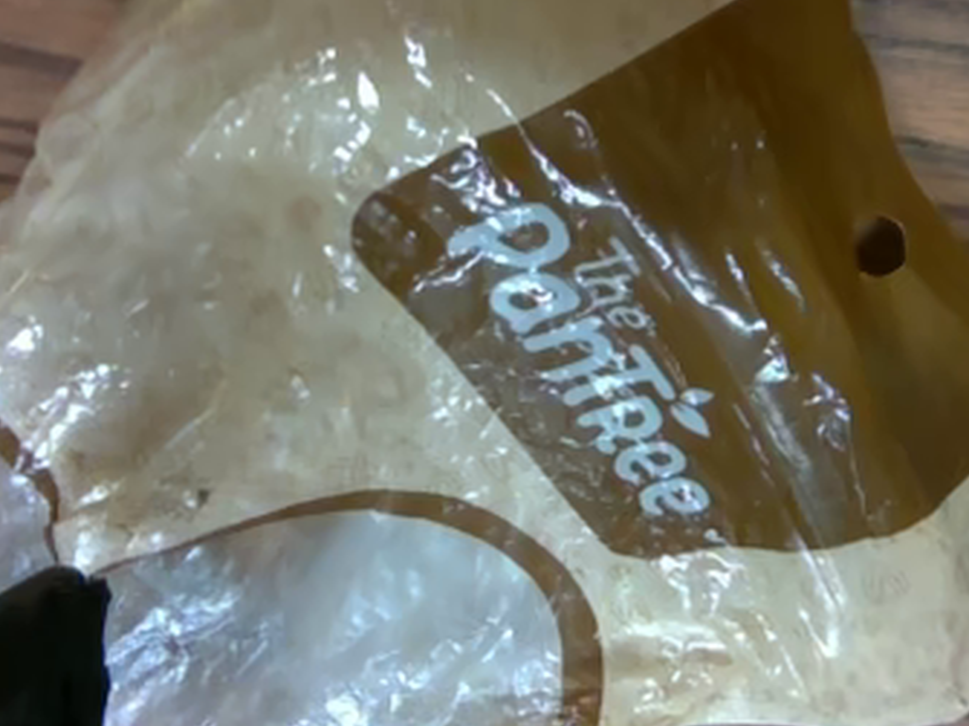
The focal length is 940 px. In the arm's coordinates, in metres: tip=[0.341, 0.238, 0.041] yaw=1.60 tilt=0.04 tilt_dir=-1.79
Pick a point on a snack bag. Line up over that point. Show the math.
Snack bag: pixel (551, 342)
Going straight down, the gripper lands at: (609, 476)
Offset right in the image ≈ -0.006 m
Offset up in the image ≈ 0.020 m
Image right, in the arm's axes = (cos(yaw), sin(yaw)) = (cos(1.60), sin(1.60)) = (-0.029, 1.000)
Image up, in the arm's axes = (-sin(yaw), cos(yaw)) = (-1.000, -0.029)
Move = offset right * image right + offset up * image up = -0.006 * (-0.029, 1.000) + 0.020 * (-1.000, -0.029) = (-0.020, -0.007) m
New position = tip + move = (0.341, 0.238) + (-0.020, -0.007) = (0.321, 0.231) m
Distance to move = sqrt((-0.020)^2 + (-0.007)^2) = 0.021 m
Already lined up (within 0.02 m)? 0.021 >= 0.02, so no
